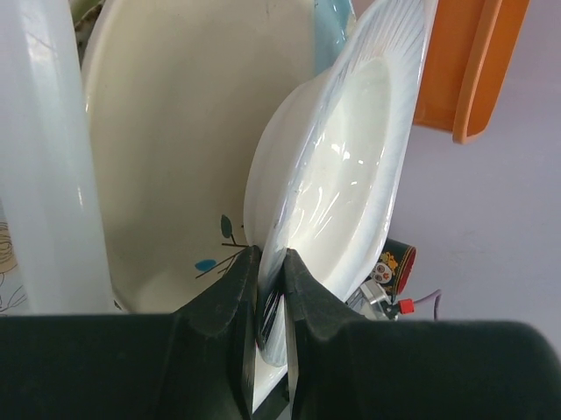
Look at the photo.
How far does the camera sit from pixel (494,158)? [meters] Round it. 0.65 meters
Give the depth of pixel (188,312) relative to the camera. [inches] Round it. 3 inches
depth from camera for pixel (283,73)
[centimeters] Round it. 19 centimeters
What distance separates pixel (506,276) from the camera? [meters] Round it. 0.69 meters
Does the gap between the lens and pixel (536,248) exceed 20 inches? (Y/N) Y
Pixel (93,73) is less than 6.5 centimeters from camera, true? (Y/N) N
